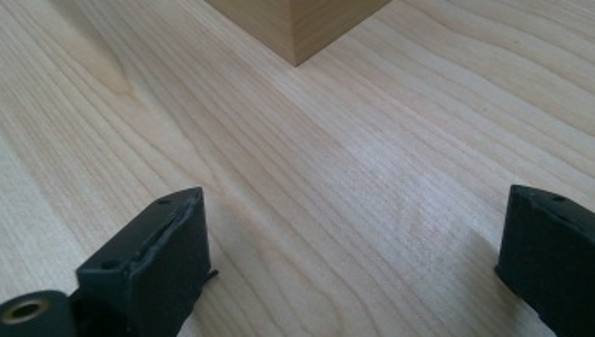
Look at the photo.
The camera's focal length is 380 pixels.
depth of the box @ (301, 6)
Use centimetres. around 12.0cm
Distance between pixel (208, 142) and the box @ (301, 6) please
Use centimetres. around 5.2cm
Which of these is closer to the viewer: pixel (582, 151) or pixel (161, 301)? pixel (161, 301)
